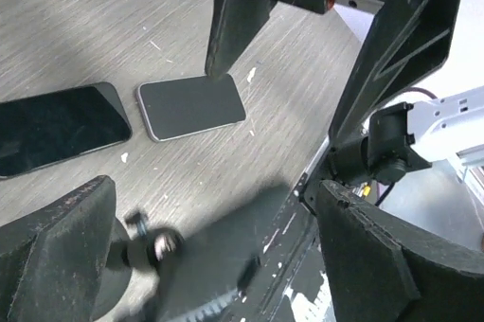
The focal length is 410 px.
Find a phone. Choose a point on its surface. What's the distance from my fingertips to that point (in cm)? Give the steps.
Where the fingertips would meet: pixel (213, 182), depth ~ 14.9 cm
Phone: pixel (35, 131), depth ~ 39.5 cm
Forward = object depth - fingertip depth = 39.5 - 14.9 = 24.6 cm
Right of the fingertips ~ -17.6 cm
Down from the fingertips ~ -2.0 cm
Distance = sqrt(forward**2 + right**2 + down**2) = sqrt(24.6**2 + (-17.6)**2 + (-2.0)**2) = 30.3 cm
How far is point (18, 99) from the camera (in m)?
0.395
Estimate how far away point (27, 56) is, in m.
0.421
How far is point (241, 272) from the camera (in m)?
0.481
